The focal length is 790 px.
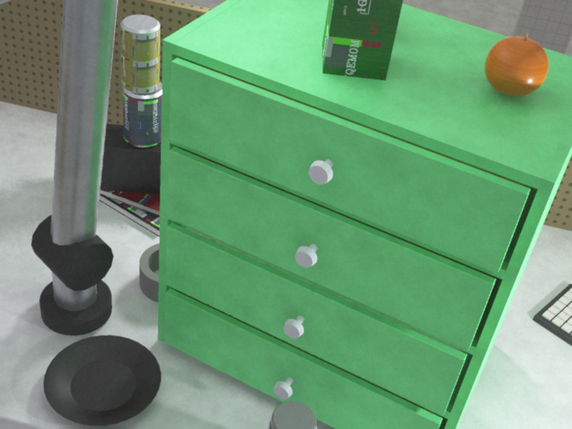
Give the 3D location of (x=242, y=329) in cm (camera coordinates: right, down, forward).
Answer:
(-6.2, 16.5, 113.5)

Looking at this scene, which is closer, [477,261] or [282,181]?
[477,261]

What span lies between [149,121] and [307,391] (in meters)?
0.574

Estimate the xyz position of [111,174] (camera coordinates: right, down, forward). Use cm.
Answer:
(-32.6, -7.5, 147.9)

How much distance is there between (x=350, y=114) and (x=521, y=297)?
72.2cm

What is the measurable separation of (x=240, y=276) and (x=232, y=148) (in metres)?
0.200

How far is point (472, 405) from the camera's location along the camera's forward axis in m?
1.234

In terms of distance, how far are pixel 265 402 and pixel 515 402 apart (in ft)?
1.300

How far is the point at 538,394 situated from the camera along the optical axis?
1.267 metres

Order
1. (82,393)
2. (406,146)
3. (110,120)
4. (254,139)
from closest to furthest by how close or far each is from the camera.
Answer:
(406,146), (254,139), (82,393), (110,120)

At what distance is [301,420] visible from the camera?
3.378ft

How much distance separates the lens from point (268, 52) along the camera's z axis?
946 mm

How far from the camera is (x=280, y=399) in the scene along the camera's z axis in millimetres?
1178

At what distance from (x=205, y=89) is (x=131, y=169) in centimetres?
57.6

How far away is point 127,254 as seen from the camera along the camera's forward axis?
141.3cm

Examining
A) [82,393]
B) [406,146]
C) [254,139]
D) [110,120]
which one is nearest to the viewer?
[406,146]

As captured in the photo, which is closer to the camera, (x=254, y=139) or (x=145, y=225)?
(x=254, y=139)

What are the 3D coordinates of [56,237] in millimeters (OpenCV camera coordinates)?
(-336, 33, 1165)

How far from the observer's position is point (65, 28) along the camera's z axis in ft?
3.257

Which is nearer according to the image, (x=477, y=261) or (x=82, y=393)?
(x=477, y=261)

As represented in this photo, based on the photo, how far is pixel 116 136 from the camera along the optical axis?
1.472 m

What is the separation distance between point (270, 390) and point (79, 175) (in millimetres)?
418

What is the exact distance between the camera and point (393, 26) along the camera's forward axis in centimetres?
88.1
